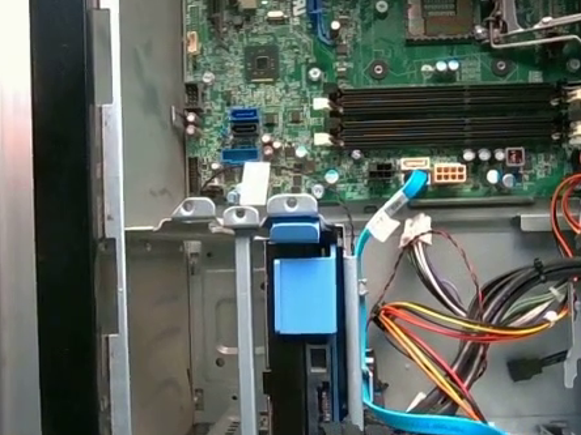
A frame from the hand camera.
Query: depth from camera for pixel (546, 199)
Result: About 32.0 cm.
Query: What's the camera's distance to pixel (577, 73)?
Result: About 31.2 cm.
Query: Would pixel (373, 82) be more than 14 cm from the camera in this shot? Write 1 for yes and 0 for no.
Result: 1
Query: What's the depth of pixel (136, 171) in this frame?
Result: About 25.8 cm.
